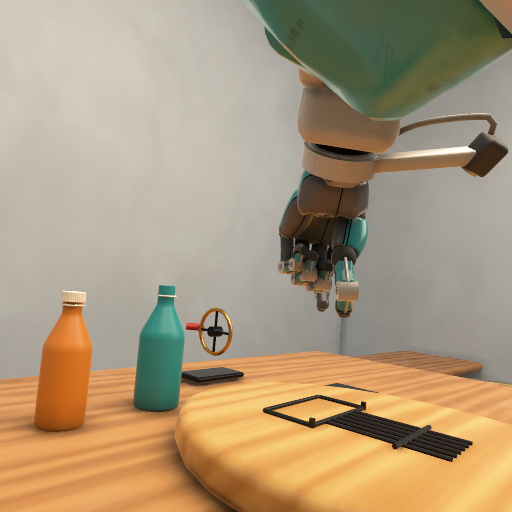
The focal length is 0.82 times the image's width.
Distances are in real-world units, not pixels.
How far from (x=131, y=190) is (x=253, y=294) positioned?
0.767 meters

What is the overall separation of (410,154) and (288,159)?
2.015 meters

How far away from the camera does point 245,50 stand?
1954 millimetres

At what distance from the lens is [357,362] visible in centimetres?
129.2

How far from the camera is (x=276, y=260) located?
212.5 centimetres

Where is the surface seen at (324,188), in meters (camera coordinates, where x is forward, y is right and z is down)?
(0.239, 0.038, -0.038)

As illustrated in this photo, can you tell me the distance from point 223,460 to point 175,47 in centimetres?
164.7

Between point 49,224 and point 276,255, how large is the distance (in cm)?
110.1

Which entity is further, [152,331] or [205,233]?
[205,233]

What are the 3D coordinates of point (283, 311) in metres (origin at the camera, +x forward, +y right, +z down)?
(2.169, 0.140, 0.282)

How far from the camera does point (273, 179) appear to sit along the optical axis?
2106 mm

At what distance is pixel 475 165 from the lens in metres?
0.219

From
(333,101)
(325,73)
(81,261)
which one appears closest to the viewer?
(325,73)

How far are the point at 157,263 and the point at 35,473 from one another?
121.8 cm

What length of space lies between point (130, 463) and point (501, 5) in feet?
1.649

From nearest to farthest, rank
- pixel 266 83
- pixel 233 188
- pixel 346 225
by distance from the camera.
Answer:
pixel 346 225
pixel 233 188
pixel 266 83

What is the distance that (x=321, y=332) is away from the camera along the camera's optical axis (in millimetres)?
2425

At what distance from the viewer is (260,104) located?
203.2cm

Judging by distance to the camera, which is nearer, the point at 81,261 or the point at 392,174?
the point at 81,261

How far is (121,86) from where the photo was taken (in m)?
1.492

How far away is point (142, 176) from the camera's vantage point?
1556mm

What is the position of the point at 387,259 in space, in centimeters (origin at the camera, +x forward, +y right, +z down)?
(242.9, 74.8, 2.0)

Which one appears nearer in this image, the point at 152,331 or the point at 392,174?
the point at 152,331
